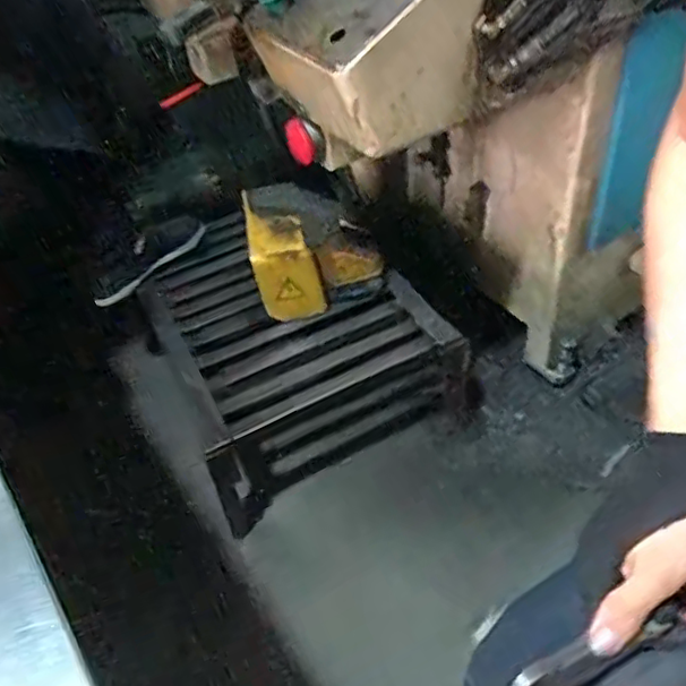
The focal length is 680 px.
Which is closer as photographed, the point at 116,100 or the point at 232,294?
the point at 116,100

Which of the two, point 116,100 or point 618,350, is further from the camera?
point 618,350

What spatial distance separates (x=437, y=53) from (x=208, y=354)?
2.092ft

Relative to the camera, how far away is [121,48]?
1044mm

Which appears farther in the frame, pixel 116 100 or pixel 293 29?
pixel 116 100

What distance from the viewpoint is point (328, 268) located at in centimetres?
118.3

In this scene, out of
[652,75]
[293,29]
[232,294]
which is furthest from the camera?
[232,294]

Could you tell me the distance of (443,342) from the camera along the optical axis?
1.149 m

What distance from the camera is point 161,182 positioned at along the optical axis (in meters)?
1.261

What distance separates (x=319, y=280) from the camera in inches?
46.84

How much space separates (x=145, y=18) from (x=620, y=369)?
1.094 metres

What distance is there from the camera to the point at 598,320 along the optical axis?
1343mm

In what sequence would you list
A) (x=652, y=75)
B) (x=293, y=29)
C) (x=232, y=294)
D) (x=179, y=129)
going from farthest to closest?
1. (x=232, y=294)
2. (x=179, y=129)
3. (x=652, y=75)
4. (x=293, y=29)

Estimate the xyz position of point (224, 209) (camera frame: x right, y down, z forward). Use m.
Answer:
(-0.237, -0.266, 1.354)

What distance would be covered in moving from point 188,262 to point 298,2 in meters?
0.646

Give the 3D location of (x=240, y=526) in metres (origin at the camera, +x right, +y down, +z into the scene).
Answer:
(-0.187, 0.336, 1.247)

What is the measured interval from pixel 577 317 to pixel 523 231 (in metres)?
0.200

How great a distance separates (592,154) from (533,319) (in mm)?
375

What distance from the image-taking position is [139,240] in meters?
1.375

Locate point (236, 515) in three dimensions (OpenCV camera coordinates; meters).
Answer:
(-0.194, 0.312, 1.236)

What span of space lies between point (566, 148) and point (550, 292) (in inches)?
11.44

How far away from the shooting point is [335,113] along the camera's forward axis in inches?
31.22

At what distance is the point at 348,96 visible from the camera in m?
0.735
